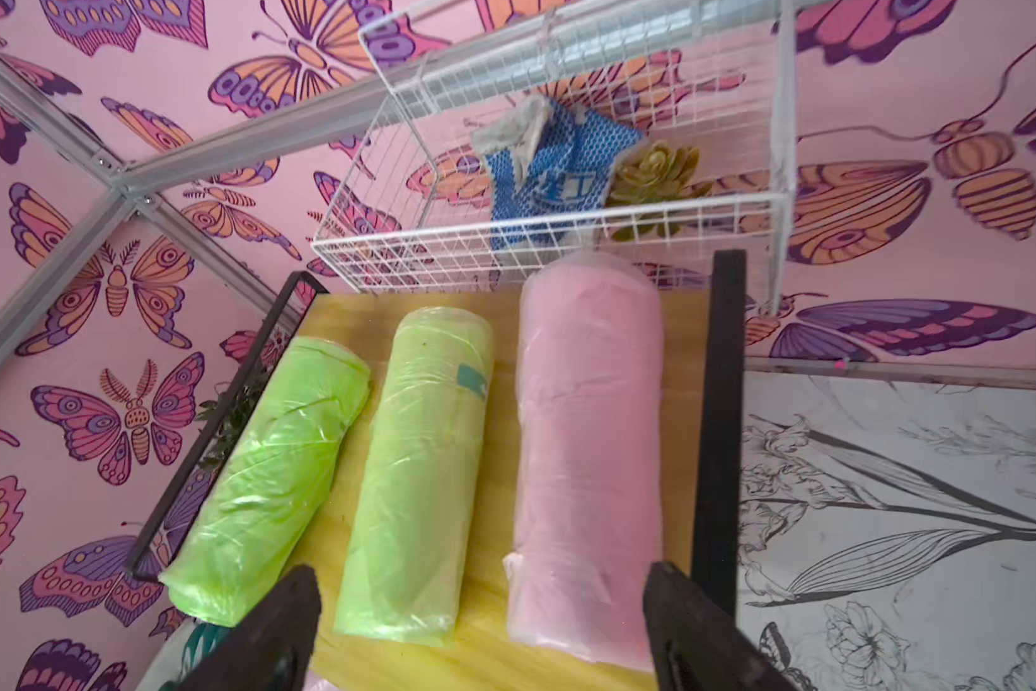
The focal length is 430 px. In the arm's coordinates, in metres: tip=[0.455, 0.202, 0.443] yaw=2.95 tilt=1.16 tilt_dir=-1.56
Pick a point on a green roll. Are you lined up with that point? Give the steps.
Green roll: at (404, 568)
Where the gripper would land, going straight down: (537, 614)
Gap right in the image ≈ -0.047 m
Gap up in the image ≈ 0.014 m
Image right, in the arm's axes = (cos(yaw), sin(yaw)) = (cos(2.95), sin(2.95)) = (-0.982, 0.190)
Image up, in the arm's axes = (-sin(yaw), cos(yaw)) = (-0.190, -0.982)
Move = gap right × image right + gap up × image up = -0.047 × (-0.982, 0.190) + 0.014 × (-0.190, -0.982) = (0.043, -0.023) m
Target = tip + move = (0.455, 0.202) + (0.043, -0.023) = (0.498, 0.179) m
Length of the move = √(0.043² + (-0.023)²) = 0.049 m
Lined up (within 0.02 m)? 0.049 ≥ 0.02, so no
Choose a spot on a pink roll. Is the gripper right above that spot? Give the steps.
Pink roll: at (588, 376)
Where the gripper would land, going straight down: (537, 614)
Gap right in the image ≈ 0.025 m
Gap up in the image ≈ 0.068 m
Image right, in the arm's axes = (cos(yaw), sin(yaw)) = (cos(2.95), sin(2.95)) = (-0.982, 0.190)
Image up, in the arm's axes = (-sin(yaw), cos(yaw)) = (-0.190, -0.982)
Move = gap right × image right + gap up × image up = 0.025 × (-0.982, 0.190) + 0.068 × (-0.190, -0.982) = (-0.037, -0.062) m
Target = tip + move = (0.455, 0.202) + (-0.037, -0.062) = (0.418, 0.140) m
Length of the move = √((-0.037)² + (-0.062)²) = 0.072 m
Lined up (within 0.02 m)? 0.072 ≥ 0.02, so no
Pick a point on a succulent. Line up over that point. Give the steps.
Succulent: at (656, 176)
Where the gripper would land, going straight down: (537, 614)
Gap right in the image ≈ 0.076 m
Gap up in the image ≈ 0.204 m
Image right, in the arm's axes = (cos(yaw), sin(yaw)) = (cos(2.95), sin(2.95)) = (-0.982, 0.190)
Image up, in the arm's axes = (-sin(yaw), cos(yaw)) = (-0.190, -0.982)
Move = gap right × image right + gap up × image up = 0.076 × (-0.982, 0.190) + 0.204 × (-0.190, -0.982) = (-0.113, -0.186) m
Target = tip + move = (0.455, 0.202) + (-0.113, -0.186) = (0.342, 0.016) m
Length of the move = √((-0.113)² + (-0.186)²) = 0.218 m
Already lined up (within 0.02 m)? 0.218 ≥ 0.02, so no
